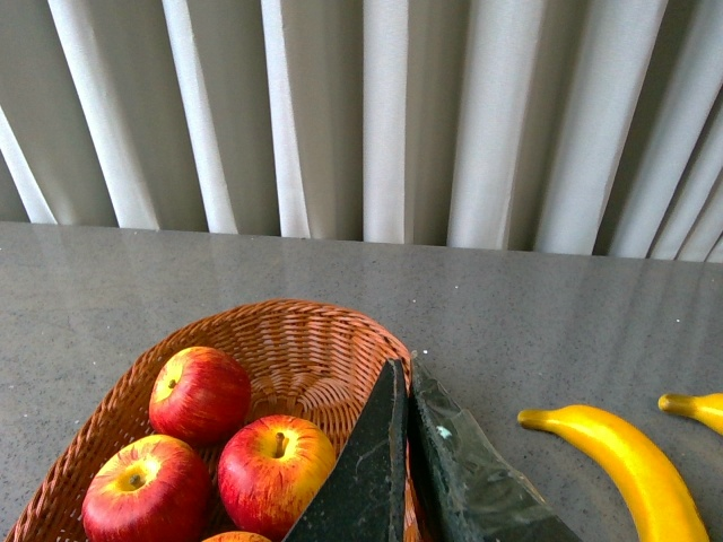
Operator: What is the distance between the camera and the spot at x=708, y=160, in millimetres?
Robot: 558 mm
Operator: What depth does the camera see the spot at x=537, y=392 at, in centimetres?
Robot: 42.7 cm
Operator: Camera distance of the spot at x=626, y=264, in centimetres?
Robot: 64.1 cm
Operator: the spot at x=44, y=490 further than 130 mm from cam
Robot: yes
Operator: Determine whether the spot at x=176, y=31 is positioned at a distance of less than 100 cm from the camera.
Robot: yes
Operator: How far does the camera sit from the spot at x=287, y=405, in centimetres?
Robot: 38.6 cm
